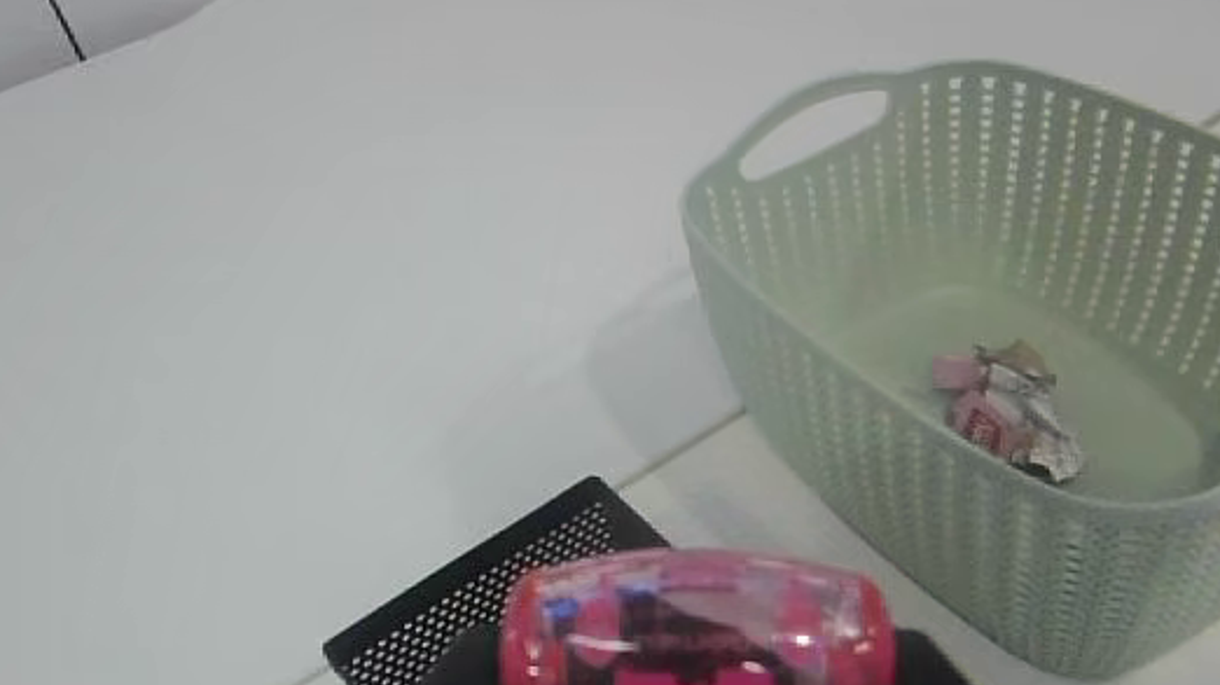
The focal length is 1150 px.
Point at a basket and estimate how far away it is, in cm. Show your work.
Pixel: (1218, 309)
Endpoints: (872, 543), (1186, 124)
Apparent span = √((1186 - 872)² + (543 - 124)²) = 524 px
Real span ≈ 17.3 cm
Distance from the camera = focal length · real span / apparent span = 1150 · 17.3 / 524 = 38.0 cm
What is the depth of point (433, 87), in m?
0.671
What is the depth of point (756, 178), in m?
0.410
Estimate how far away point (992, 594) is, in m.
0.316
